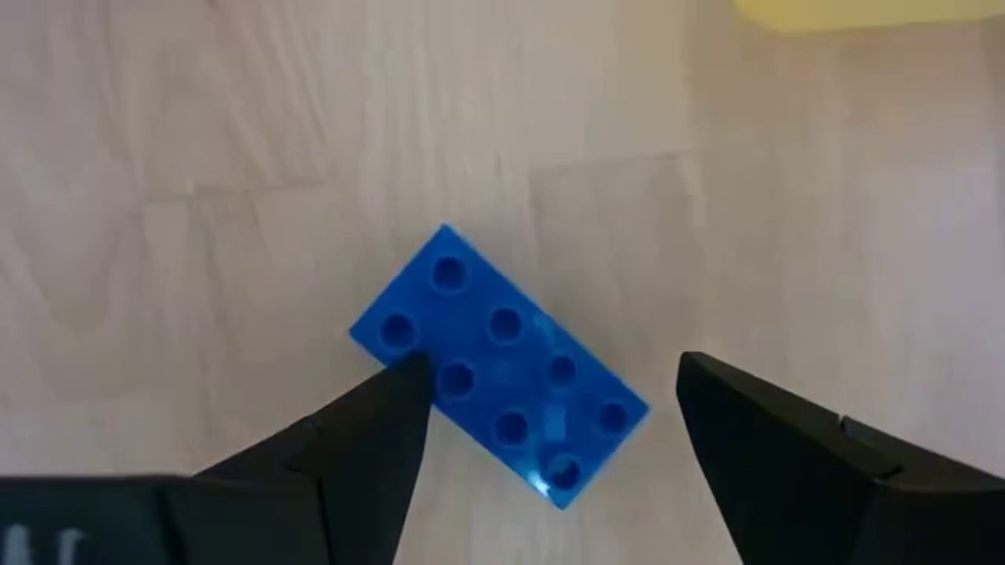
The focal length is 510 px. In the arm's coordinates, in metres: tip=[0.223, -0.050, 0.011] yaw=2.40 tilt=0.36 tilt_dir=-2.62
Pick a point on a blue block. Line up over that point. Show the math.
Blue block: pixel (500, 364)
Spot straight below the gripper: (553, 371)
Gap right in the picture ~ -0.011 m
Gap up in the picture ~ 0.002 m
Picture right, in the arm's axes = (cos(yaw), sin(yaw)) = (cos(2.40), sin(2.40)) = (-0.737, 0.675)
Picture up, in the arm's axes = (-sin(yaw), cos(yaw)) = (-0.675, -0.737)
Move = gap right * picture right + gap up * picture up = -0.011 * (-0.737, 0.675) + 0.002 * (-0.675, -0.737) = (0.007, -0.009) m
New position = tip + move = (0.223, -0.050) + (0.007, -0.009) = (0.230, -0.059) m
Distance to move = sqrt(0.007**2 + (-0.009)**2) = 0.011 m
Lined up before the move (within 0.02 m)? 0.011 < 0.02, so yes
